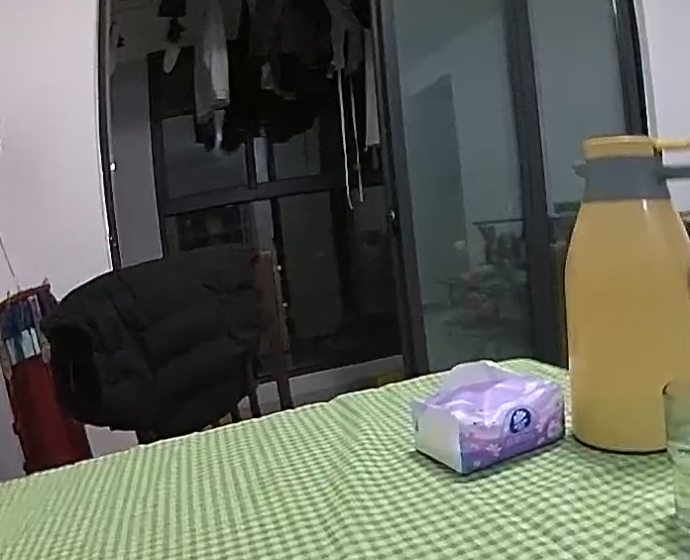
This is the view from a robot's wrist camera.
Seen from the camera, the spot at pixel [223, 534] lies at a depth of 0.50 m.
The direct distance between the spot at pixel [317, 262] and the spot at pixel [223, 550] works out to 3.42 m.
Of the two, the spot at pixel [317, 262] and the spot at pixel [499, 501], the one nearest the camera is the spot at pixel [499, 501].
